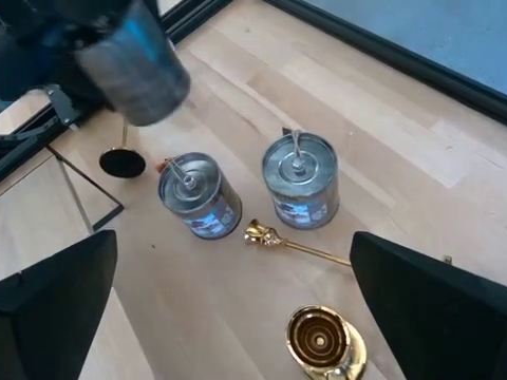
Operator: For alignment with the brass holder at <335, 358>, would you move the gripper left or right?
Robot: Right
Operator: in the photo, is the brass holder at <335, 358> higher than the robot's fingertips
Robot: No
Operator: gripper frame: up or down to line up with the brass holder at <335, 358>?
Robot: Down
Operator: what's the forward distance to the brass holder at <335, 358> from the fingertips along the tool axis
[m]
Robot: ~0.142 m
